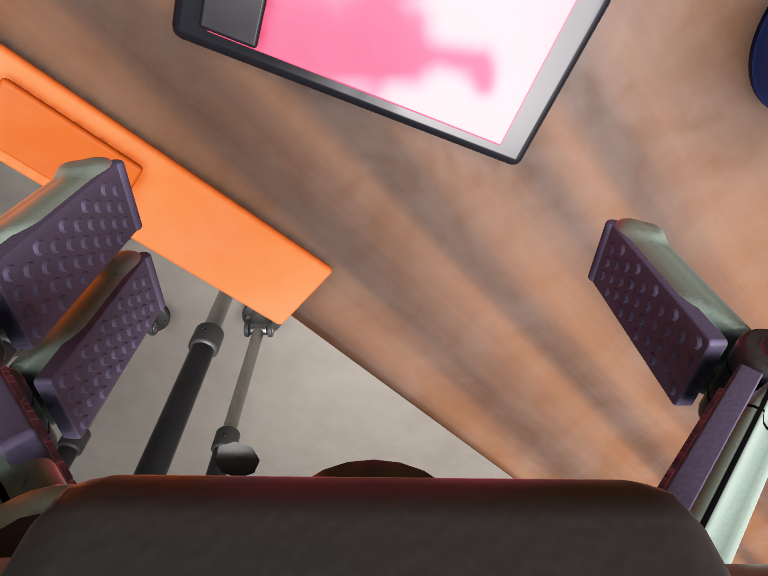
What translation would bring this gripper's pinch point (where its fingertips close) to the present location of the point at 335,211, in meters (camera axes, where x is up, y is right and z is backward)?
(0.026, -0.021, -0.111)

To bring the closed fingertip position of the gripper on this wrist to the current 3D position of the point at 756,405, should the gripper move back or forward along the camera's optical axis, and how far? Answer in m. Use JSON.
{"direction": "back", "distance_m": 0.055}

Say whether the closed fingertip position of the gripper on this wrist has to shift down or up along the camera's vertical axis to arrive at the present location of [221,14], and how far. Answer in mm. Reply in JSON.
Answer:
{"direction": "up", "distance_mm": 88}

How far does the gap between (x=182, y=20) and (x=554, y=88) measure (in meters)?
0.15

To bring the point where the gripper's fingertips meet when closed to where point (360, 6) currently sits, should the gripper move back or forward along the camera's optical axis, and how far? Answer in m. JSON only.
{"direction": "forward", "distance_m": 0.050}

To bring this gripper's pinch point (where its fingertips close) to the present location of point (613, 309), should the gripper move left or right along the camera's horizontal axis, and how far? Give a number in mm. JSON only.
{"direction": "right", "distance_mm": 61}

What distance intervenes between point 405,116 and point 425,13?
39mm

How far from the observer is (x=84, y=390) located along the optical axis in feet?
0.34

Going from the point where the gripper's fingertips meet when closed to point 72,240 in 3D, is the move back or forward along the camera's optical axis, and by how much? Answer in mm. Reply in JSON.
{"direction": "back", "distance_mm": 34}

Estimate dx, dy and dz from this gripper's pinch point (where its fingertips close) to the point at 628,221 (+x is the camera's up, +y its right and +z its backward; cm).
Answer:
(0.5, 6.5, 0.8)

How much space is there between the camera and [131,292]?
12.4 cm

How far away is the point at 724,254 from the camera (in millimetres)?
262

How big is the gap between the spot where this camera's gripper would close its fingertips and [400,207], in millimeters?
114

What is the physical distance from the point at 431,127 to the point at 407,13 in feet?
0.15

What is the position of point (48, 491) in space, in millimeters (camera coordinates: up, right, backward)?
(-20, -32, -47)

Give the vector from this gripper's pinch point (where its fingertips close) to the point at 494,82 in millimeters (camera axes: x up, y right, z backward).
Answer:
(71, 47, -66)

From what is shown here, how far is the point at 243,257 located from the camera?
0.25 m

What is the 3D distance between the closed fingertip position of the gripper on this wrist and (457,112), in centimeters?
10.1

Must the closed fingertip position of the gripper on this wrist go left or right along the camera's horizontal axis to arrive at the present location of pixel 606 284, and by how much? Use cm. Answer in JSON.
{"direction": "right", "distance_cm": 6.1}

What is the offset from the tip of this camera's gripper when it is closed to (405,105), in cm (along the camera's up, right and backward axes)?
(6.4, 1.2, -7.1)
